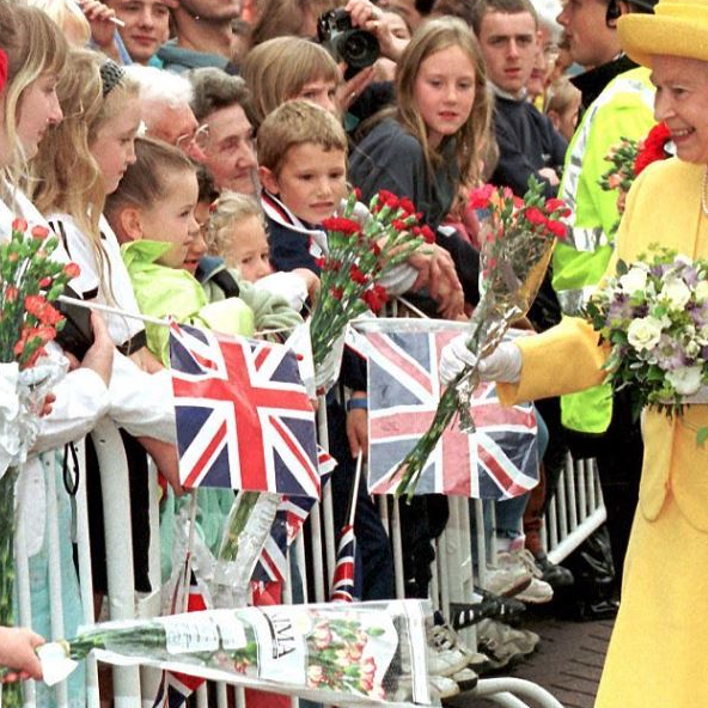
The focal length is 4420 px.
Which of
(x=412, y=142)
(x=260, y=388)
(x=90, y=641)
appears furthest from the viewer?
(x=412, y=142)

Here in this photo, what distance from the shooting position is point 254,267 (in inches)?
464

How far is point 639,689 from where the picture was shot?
9308 millimetres

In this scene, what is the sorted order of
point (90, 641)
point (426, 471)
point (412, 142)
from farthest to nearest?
point (412, 142) > point (426, 471) > point (90, 641)

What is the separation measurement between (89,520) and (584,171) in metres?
2.74

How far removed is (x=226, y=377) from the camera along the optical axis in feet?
30.7

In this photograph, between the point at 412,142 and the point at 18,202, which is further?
the point at 412,142

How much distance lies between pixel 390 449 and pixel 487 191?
3.74 ft

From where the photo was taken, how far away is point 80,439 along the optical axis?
8.87m

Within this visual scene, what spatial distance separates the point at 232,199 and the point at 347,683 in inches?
121

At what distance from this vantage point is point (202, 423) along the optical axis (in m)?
9.19

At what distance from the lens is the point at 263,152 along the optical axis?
12803 millimetres

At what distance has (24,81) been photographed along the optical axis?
30.3ft

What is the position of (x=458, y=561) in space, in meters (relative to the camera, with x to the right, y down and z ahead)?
(0.33, 0.65, 13.87)

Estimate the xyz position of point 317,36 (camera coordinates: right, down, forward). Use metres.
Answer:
(-0.14, -1.20, 16.63)

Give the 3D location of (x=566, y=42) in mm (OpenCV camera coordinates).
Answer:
(903, -1325, 18770)

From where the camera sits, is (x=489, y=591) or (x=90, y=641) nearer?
(x=90, y=641)

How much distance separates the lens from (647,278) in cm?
882

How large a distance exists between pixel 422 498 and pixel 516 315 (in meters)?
3.21

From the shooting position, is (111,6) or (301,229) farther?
(111,6)

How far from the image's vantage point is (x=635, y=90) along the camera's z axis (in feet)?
38.4

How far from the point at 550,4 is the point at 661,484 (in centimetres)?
1147

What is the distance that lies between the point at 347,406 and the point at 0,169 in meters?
2.85
